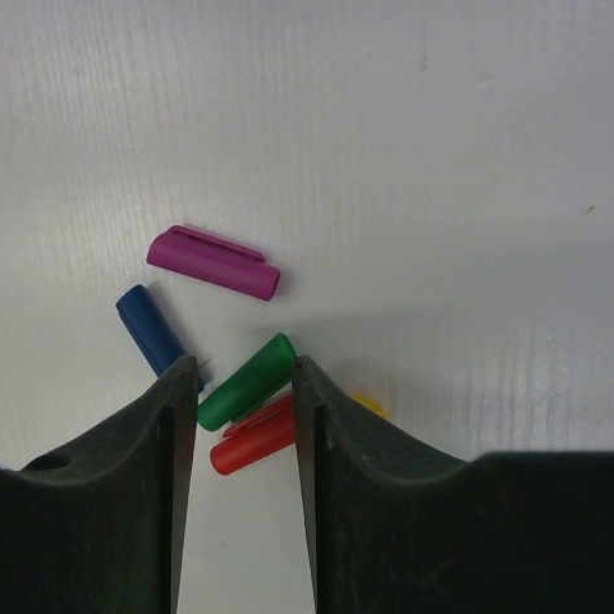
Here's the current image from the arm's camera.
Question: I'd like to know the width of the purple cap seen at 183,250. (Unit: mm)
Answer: around 14 millimetres

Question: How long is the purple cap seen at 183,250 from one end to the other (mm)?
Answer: around 41 millimetres

